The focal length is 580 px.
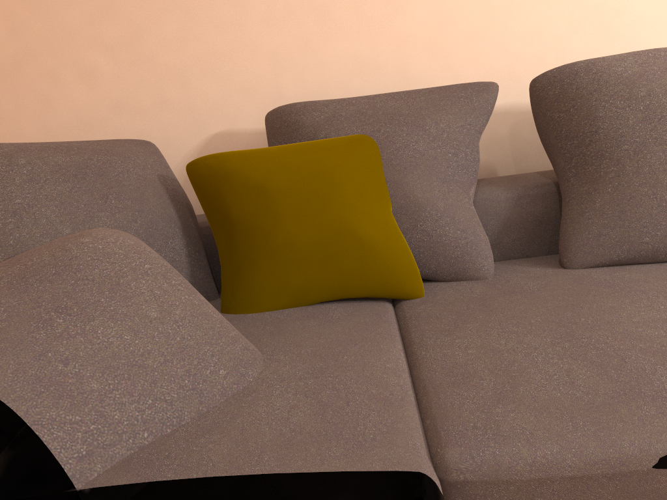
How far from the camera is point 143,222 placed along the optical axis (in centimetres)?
156

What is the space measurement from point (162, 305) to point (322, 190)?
23.4 inches

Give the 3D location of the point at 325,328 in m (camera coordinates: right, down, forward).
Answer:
(-0.02, 0.19, 1.38)

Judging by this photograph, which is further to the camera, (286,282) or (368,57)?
(368,57)

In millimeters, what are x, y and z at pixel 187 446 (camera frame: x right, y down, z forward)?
(-240, 323, 946)

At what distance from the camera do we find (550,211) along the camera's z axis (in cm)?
178

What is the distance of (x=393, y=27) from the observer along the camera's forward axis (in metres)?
2.07

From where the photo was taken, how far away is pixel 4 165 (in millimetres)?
1444

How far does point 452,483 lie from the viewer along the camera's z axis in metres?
0.89

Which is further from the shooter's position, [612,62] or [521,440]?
[612,62]

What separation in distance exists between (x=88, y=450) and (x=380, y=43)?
66.3 inches

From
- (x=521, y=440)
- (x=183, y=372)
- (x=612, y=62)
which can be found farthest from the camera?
(x=612, y=62)

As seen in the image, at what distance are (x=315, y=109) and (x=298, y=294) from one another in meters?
0.65

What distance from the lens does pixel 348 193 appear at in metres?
1.56

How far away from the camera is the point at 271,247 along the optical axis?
4.97 feet

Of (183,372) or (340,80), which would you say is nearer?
(183,372)

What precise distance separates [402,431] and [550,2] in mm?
1725

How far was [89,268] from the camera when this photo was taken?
110cm

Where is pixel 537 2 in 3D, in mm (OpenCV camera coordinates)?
(720, -877, 2044)

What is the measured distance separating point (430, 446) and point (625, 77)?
1195 mm

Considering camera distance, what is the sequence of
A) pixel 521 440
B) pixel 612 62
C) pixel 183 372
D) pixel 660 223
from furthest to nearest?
pixel 612 62, pixel 660 223, pixel 183 372, pixel 521 440

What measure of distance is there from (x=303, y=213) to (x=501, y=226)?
25.9 inches

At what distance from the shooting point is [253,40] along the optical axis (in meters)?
2.09
